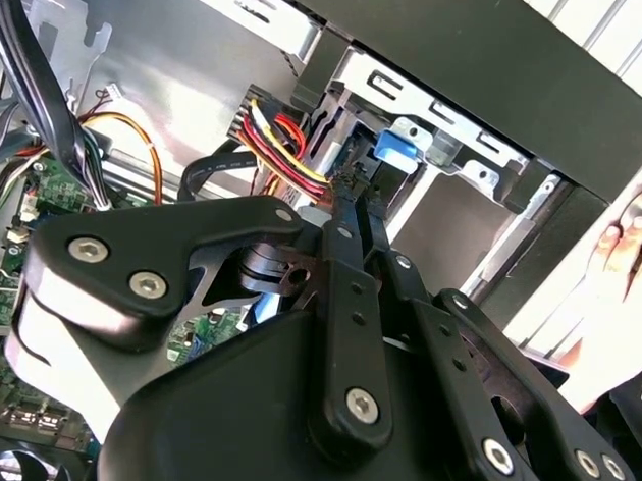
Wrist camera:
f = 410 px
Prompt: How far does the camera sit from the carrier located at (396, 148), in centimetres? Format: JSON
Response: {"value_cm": 15}

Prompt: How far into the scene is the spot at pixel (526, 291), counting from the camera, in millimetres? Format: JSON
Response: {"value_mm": 173}

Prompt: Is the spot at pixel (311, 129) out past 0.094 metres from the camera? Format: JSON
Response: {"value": true}

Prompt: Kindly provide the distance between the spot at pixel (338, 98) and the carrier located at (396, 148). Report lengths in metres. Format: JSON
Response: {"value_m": 0.06}

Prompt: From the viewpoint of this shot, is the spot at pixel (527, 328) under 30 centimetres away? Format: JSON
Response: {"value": false}

